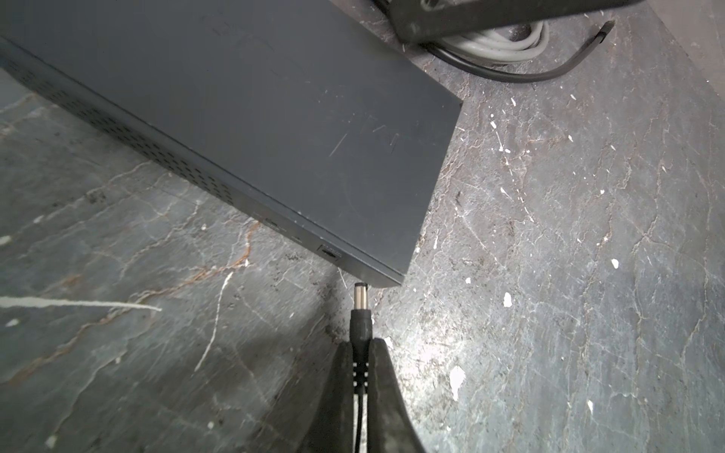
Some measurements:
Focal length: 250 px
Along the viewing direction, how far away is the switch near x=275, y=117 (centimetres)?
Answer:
approximately 10.3 centimetres
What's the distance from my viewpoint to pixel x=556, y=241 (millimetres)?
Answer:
approximately 172 millimetres
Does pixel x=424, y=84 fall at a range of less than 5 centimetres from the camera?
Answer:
no
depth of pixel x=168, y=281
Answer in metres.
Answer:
approximately 0.094 metres
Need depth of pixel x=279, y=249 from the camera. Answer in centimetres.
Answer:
approximately 11.0 centimetres
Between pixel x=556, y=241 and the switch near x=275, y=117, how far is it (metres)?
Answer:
approximately 0.189 metres
